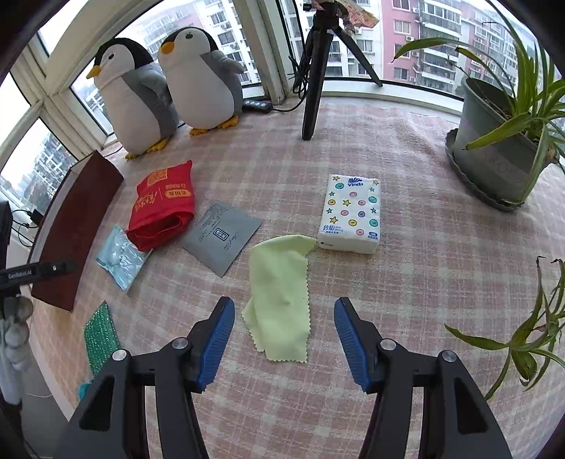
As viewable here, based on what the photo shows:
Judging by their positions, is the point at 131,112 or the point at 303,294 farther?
the point at 131,112

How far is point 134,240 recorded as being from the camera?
0.235 meters

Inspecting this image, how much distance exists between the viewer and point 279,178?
10.18 inches

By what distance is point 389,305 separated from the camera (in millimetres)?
171

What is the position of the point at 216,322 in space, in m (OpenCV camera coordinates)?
(-0.031, 0.035, 0.092)

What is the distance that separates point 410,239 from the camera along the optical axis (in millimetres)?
191

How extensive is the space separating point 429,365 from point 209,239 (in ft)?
0.750

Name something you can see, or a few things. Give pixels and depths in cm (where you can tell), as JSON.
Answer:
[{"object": "yellow-green cloth", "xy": [281, 297], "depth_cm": 18.1}, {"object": "tissue pack", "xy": [351, 214], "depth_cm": 18.5}, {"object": "tripod", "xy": [318, 67], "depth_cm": 20.3}, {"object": "potted plant", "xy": [501, 148]}]

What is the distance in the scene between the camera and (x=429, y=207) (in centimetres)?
20.0

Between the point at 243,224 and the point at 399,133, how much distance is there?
256 mm

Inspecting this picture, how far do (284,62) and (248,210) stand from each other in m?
0.278

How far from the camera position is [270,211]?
0.240 m

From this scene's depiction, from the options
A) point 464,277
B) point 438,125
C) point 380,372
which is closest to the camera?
point 380,372

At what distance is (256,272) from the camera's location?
7.23 inches

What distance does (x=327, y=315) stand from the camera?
181mm

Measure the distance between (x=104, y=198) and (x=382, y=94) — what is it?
0.572m

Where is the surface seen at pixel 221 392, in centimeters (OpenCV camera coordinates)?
(-5.9, 13.9, 16.6)

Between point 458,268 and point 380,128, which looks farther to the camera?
point 380,128
